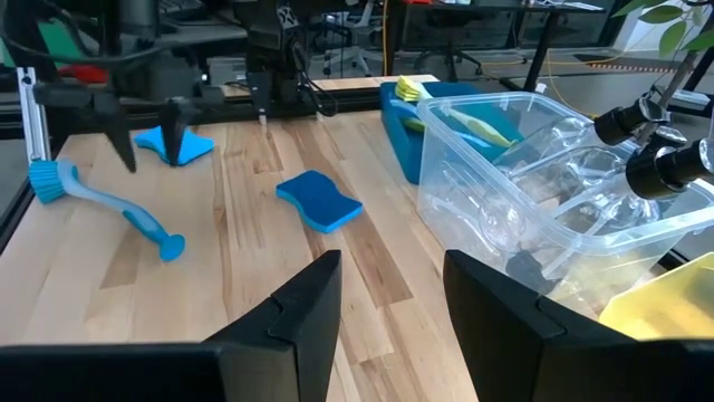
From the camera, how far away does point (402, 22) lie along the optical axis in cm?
285.2

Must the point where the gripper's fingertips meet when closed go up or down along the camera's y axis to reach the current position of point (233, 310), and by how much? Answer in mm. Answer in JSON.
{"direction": "down", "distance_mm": 88}

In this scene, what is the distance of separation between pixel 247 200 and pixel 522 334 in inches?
18.04

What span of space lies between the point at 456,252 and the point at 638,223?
0.240 meters

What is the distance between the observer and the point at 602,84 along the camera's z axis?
354.3 centimetres

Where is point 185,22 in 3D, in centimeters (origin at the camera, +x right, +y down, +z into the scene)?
(-44.7, -44.5, 89.4)

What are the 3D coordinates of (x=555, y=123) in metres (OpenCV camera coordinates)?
(0.200, -0.082, 0.377)

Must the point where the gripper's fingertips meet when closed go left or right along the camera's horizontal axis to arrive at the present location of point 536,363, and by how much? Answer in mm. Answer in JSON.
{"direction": "right", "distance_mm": 18}

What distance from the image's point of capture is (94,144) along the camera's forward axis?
55.8cm

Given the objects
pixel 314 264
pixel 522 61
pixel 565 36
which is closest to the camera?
pixel 314 264

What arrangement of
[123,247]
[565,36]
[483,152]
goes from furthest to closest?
1. [565,36]
2. [483,152]
3. [123,247]

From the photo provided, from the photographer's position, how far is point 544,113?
17.46 inches

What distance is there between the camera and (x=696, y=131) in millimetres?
2825

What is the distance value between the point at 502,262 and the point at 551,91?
3.509 metres

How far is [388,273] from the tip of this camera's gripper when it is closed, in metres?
0.302

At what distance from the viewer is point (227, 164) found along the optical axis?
0.545 metres

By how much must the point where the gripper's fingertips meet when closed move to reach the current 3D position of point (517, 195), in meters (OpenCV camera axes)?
(0.108, -0.023, 0.171)

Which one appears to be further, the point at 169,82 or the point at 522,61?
the point at 522,61

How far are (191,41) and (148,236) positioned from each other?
2.069 feet

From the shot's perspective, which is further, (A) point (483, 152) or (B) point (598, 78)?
(B) point (598, 78)

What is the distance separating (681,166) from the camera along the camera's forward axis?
0.209m

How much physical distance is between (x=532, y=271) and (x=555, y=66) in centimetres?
425.7

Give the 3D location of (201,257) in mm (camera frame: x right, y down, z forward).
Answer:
(-181, 62, 399)

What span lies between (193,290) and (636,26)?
18.605 feet

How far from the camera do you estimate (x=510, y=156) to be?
0.421m

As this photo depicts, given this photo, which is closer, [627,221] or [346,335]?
[627,221]

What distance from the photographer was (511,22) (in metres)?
3.653
